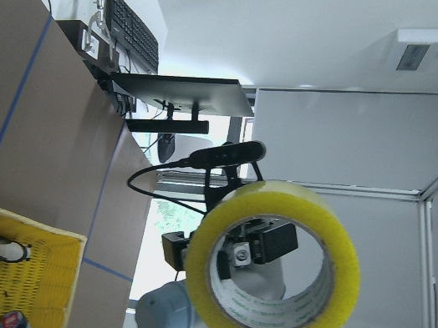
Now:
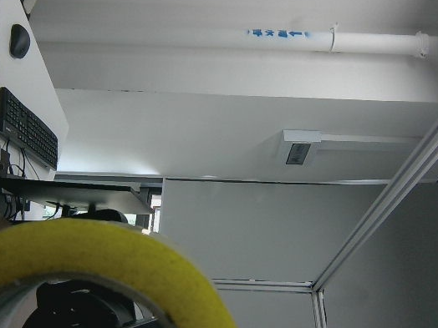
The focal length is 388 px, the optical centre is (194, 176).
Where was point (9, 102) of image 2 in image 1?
[116, 1]
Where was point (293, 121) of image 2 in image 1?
[411, 18]
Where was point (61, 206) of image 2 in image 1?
[166, 106]
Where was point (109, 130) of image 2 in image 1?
[203, 37]
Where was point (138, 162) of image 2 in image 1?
[232, 71]
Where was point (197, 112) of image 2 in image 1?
[298, 12]
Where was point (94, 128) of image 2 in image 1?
[188, 34]
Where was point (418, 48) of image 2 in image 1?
out of view
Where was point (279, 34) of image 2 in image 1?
out of view
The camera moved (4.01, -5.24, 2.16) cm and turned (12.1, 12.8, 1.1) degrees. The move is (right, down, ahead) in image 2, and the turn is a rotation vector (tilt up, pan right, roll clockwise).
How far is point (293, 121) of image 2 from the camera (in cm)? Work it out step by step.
Match in image 1: (411, 18)
Lens distortion: small
With the camera's turn undone = (411, 18) rotated by (-12.1, -12.8, -1.1) degrees = (298, 114)
Disparity in y = 114 - 121 = -7 px, too small to triangulate
Depth: about 247.9 cm
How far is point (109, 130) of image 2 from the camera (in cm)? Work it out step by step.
Match in image 1: (203, 37)
Lens distortion: small
With the camera's turn undone = (203, 37) rotated by (-12.1, -12.8, -1.1) degrees = (115, 123)
Disparity in y = 123 - 130 = -7 px, too small to triangulate
Depth: about 260.0 cm
